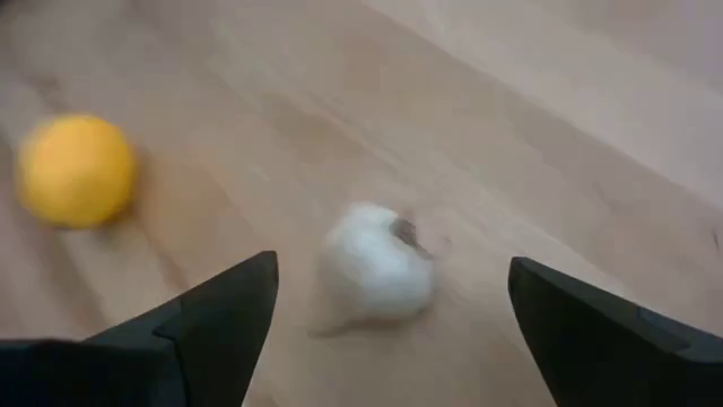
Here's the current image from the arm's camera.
After going 1.3 cm forward, am I still short of the bulb? yes
How much higher or lower than the tool line is the bulb, as seen by the wrist camera, in cm? A correction of 1.7 cm down.
To get the tool pointing straight at the yellow lemon, which way do I go and by how much, in cm? You'd go 16.1 cm left and 0.6 cm up.
How much distance separates the camera from the yellow lemon, in cm? Roughly 18.9 cm.
What's the lateral misalignment of the bulb relative to the jaws, in cm? I'd say 0.7 cm left.
